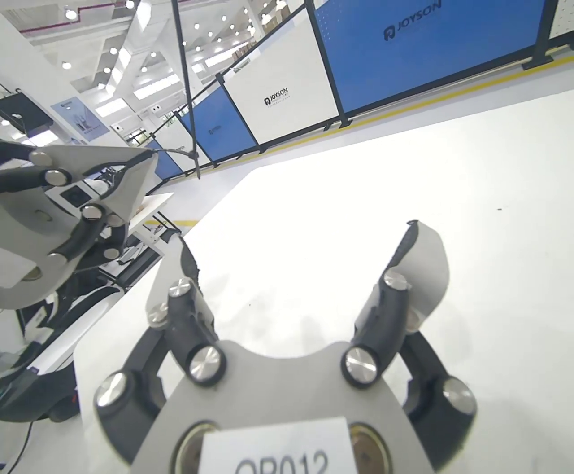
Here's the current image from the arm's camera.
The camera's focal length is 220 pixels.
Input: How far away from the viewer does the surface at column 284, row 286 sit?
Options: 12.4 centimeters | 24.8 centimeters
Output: 24.8 centimeters
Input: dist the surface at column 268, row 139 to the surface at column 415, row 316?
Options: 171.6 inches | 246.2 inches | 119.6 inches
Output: 119.6 inches
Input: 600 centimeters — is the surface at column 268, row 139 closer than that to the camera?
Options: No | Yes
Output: Yes
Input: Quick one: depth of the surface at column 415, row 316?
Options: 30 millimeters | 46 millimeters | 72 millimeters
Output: 72 millimeters
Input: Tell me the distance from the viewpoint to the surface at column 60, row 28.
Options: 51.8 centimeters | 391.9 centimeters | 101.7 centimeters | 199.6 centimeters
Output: 391.9 centimeters
